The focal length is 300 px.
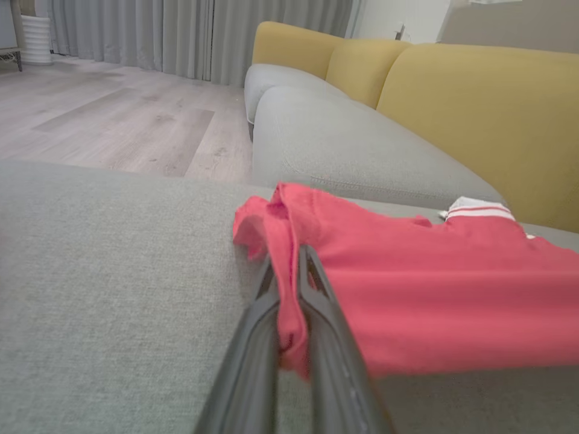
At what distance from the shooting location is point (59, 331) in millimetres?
154

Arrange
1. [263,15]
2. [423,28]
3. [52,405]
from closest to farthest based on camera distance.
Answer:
1. [52,405]
2. [423,28]
3. [263,15]

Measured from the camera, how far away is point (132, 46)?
3.072 metres

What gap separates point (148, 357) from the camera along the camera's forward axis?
0.151 metres

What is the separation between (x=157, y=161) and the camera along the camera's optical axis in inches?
49.85

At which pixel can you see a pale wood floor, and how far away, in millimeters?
(86,121), 1499 millimeters

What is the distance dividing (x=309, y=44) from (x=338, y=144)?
86.77 inches

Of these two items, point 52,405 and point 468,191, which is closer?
point 52,405

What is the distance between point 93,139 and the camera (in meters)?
1.324

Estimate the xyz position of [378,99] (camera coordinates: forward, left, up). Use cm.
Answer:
(160.0, -47.7, 63.1)

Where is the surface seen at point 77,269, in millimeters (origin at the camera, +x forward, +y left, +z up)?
(194, 142, -35)

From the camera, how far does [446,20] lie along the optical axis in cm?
156.1

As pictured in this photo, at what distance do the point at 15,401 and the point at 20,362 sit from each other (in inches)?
0.79

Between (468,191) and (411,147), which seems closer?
(468,191)

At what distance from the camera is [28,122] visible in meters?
1.350

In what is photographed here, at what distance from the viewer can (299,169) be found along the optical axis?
58.0 centimetres

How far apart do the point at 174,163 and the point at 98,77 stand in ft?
5.963

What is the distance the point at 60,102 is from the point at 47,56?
1.222m
